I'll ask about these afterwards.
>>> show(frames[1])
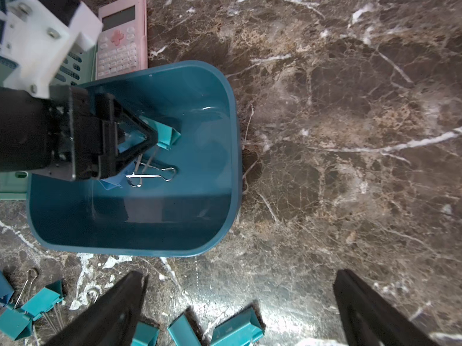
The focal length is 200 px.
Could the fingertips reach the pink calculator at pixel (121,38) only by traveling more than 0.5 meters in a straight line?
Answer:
nope
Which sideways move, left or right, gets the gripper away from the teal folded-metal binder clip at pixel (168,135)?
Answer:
right
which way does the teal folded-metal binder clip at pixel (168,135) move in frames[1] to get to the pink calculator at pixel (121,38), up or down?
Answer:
up
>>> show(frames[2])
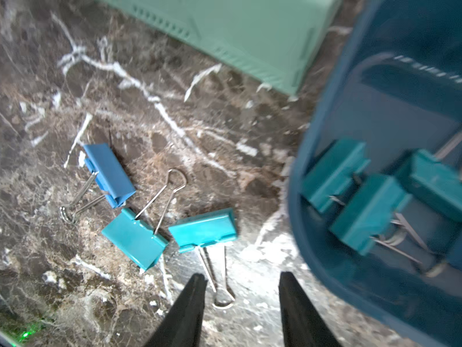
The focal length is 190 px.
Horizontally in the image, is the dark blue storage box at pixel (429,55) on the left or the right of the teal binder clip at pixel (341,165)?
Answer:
right
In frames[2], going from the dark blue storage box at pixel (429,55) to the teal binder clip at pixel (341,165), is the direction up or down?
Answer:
down
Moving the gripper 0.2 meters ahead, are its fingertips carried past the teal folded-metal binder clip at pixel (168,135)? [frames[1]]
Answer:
yep
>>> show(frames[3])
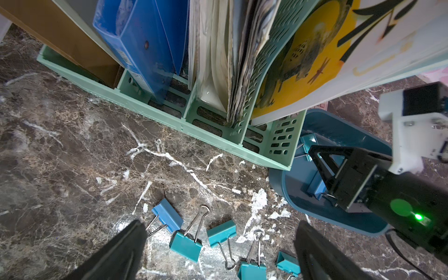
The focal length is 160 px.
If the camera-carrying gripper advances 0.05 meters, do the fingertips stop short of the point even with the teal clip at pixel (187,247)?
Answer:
yep
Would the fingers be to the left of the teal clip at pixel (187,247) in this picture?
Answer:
nope
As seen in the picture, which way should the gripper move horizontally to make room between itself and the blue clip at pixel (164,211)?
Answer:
right
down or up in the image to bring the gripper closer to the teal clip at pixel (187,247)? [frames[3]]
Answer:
down
